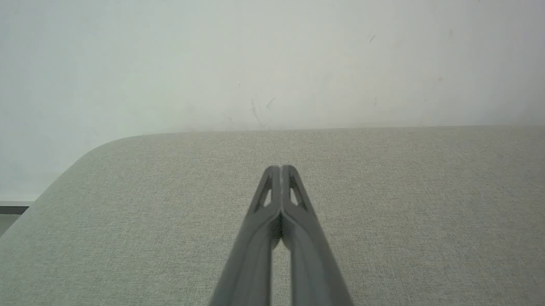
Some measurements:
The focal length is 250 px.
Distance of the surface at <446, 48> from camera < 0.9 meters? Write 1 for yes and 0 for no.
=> 1
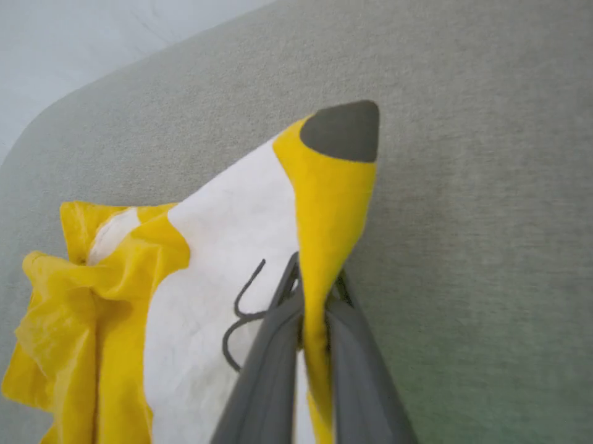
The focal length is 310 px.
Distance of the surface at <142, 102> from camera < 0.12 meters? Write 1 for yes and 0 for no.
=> 0
